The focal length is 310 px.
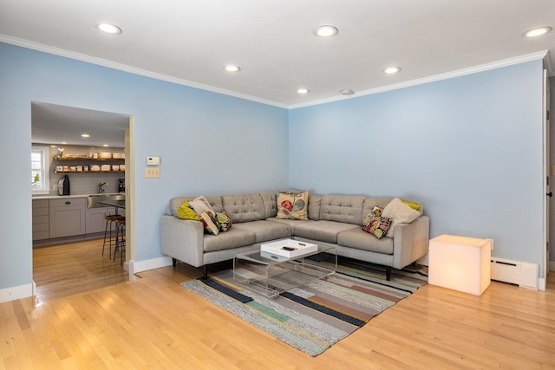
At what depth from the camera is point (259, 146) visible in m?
5.27

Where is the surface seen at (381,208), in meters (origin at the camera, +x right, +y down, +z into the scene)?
(1.37, 0.31, 4.09)

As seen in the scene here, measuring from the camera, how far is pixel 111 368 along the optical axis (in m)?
1.93

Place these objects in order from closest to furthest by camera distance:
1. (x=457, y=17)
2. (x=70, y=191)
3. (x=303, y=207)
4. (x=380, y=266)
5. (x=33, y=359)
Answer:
(x=33, y=359) → (x=457, y=17) → (x=380, y=266) → (x=303, y=207) → (x=70, y=191)

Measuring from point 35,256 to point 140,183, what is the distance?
2620 millimetres

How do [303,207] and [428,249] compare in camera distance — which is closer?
[428,249]

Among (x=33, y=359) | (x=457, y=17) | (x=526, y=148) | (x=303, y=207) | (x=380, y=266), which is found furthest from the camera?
(x=303, y=207)

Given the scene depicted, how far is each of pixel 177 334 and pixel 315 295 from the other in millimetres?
1367

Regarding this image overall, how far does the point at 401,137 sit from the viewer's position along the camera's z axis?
435 centimetres

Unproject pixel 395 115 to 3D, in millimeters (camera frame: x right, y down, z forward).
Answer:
(1660, -973, 4379)

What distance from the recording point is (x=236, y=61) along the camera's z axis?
345cm

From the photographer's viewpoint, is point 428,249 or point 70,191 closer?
point 428,249

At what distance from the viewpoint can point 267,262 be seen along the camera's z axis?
319 centimetres

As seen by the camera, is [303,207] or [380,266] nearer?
[380,266]

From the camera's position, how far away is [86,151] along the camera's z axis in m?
7.31

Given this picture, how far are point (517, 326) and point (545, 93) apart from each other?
2.41 meters

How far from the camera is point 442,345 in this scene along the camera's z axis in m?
2.21

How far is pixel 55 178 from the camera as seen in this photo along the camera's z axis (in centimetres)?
680

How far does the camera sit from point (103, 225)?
6.43 metres

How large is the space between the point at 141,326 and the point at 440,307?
8.51 feet

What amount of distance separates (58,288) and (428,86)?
5.08 meters

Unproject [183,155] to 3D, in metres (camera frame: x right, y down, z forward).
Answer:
(-1.28, -0.40, 4.25)

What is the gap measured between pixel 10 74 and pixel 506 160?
513 cm
